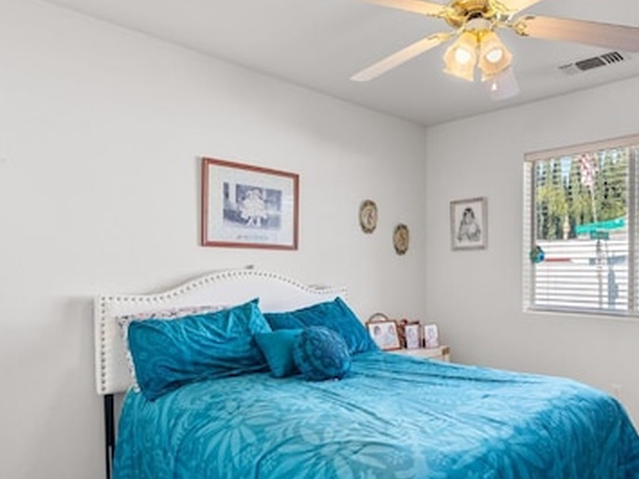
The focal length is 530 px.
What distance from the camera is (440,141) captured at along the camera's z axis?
14.9ft

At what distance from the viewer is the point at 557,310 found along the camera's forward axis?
12.1 ft

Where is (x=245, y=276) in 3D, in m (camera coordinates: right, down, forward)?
(-0.44, 0.24, 3.43)

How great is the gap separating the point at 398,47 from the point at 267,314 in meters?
1.77

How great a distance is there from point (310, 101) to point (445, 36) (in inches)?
74.5

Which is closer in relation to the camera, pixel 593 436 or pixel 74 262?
pixel 593 436

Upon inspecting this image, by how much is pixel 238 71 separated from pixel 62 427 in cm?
227

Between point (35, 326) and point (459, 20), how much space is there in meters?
2.42

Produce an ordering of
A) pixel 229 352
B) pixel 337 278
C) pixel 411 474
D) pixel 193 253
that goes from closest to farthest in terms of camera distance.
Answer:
pixel 411 474, pixel 229 352, pixel 193 253, pixel 337 278

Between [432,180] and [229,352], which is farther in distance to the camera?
[432,180]

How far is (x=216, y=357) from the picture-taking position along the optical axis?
2.75m

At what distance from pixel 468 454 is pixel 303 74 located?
278 centimetres

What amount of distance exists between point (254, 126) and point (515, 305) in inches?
90.4

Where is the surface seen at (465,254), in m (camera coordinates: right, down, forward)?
(1.22, 0.13, 4.29)

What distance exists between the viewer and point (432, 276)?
4550 mm

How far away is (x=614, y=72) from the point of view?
3.20 m

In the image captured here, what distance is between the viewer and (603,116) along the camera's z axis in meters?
3.42

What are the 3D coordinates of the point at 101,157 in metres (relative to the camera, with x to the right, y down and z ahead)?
(-1.12, -0.42, 3.06)

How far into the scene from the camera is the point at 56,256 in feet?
9.50

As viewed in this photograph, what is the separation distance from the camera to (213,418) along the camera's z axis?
2169mm

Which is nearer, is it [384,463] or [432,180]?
[384,463]

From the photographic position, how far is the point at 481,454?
5.14 feet

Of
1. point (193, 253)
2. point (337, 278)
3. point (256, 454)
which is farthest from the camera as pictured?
point (337, 278)
